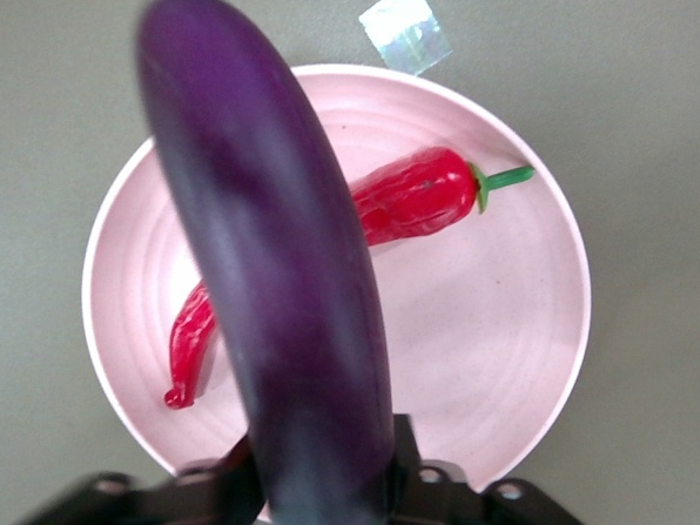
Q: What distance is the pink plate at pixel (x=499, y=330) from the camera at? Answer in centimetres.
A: 19.3
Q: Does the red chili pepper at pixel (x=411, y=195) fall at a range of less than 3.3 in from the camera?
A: Nope.
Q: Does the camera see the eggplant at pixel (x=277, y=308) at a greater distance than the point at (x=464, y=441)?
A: Nope.
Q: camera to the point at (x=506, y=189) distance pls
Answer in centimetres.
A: 17.2
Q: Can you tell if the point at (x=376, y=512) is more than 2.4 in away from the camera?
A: Yep.
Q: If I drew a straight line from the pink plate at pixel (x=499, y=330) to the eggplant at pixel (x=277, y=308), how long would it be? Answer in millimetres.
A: 122
